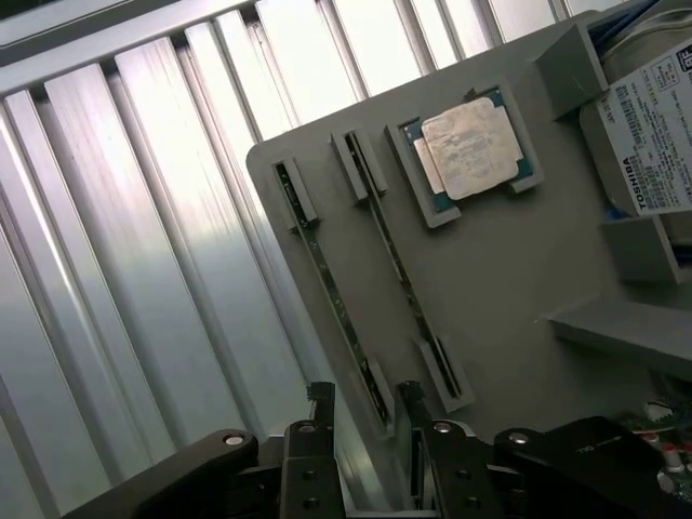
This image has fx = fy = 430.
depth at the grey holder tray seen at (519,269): 22.5 centimeters.
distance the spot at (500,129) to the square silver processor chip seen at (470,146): 1.7 centimeters.
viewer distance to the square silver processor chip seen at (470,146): 20.9 centimeters.
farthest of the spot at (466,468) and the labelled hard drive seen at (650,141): The labelled hard drive seen at (650,141).
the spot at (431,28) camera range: 23.1 centimeters.
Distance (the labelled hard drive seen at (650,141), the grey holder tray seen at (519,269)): 8.1 centimeters.
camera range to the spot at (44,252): 22.7 centimeters.
